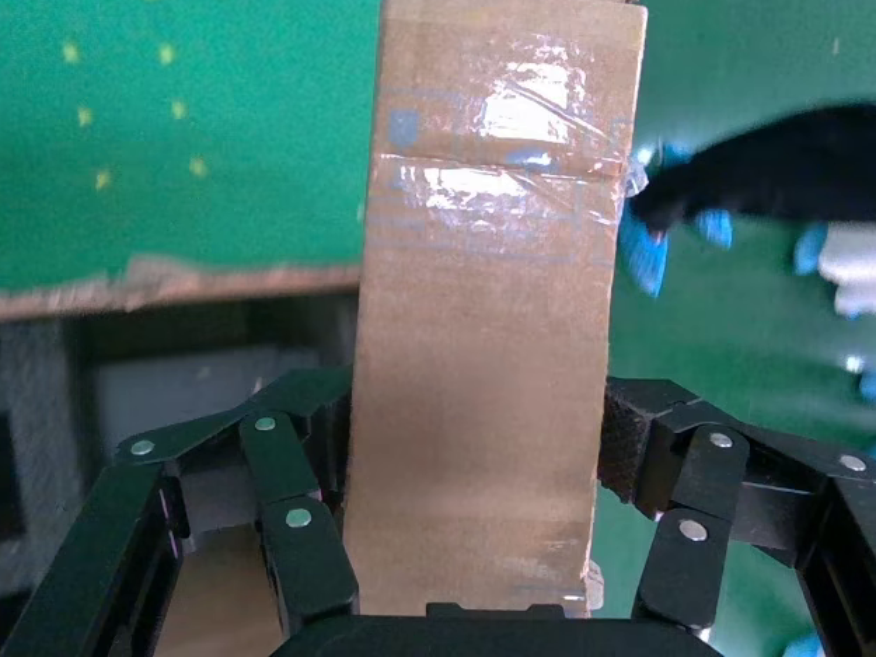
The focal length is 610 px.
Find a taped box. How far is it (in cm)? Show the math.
Position in the image: (489, 294)
Edges: (361, 289), (609, 310)
Apparent size = √((609 - 361)² + (310 - 289)²) = 249 px
Physical size ≈ 5.0 cm
Depth = focal length · physical size / apparent size = 610 · 5.0 / 249 = 12.2 cm
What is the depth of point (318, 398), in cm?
12.4
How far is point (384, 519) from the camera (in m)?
0.126
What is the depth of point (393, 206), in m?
0.119
